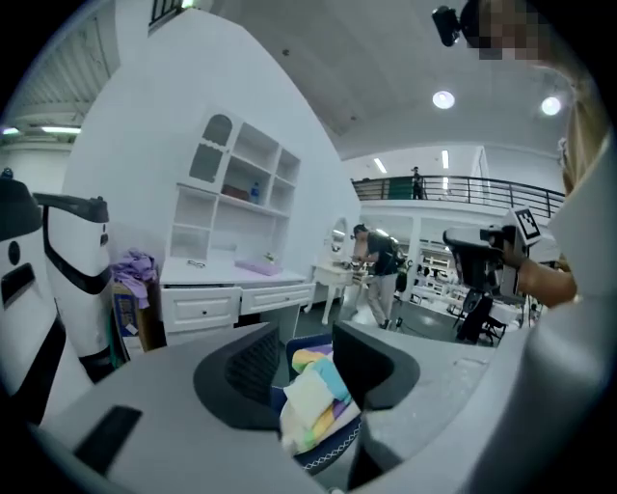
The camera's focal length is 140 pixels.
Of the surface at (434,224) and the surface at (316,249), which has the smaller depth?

surface at (316,249)

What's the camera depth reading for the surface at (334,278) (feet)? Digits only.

6.4

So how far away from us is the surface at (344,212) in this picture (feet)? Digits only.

8.7

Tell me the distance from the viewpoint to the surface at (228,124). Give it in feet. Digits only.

2.8

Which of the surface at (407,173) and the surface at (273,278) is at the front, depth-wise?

surface at (273,278)

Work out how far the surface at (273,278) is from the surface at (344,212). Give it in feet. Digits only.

6.8

